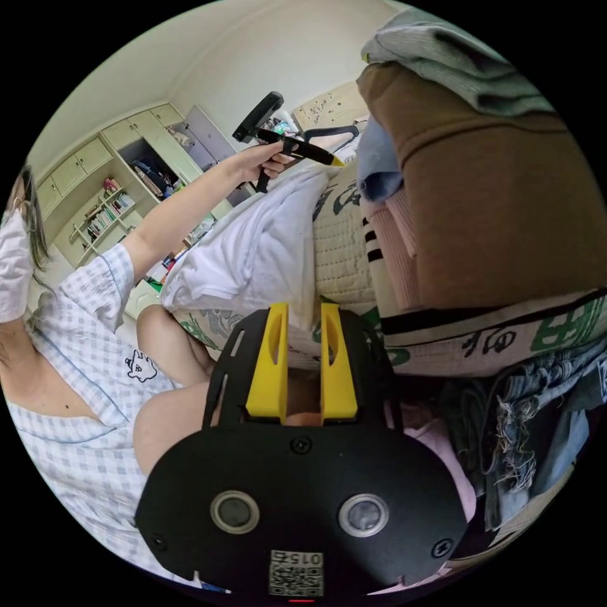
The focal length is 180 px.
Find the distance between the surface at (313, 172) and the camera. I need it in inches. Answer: 12.9 inches
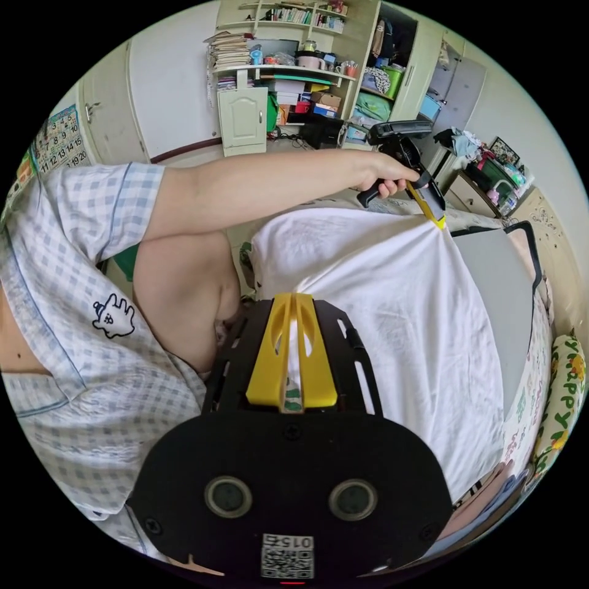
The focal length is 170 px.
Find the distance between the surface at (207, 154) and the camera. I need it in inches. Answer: 64.9 inches
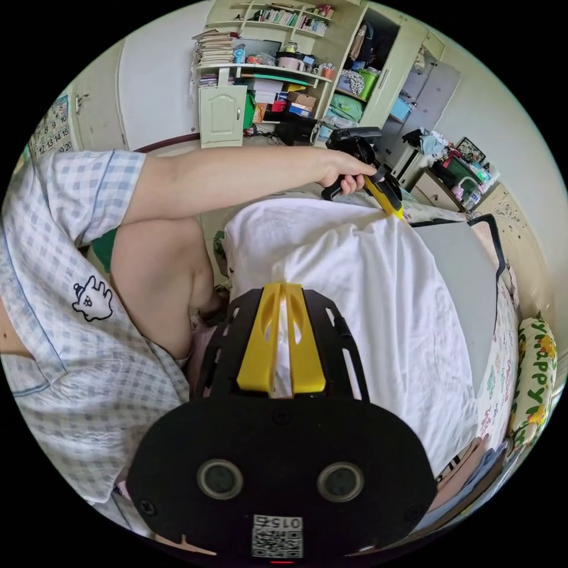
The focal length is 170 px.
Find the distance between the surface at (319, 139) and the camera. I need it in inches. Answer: 70.9 inches
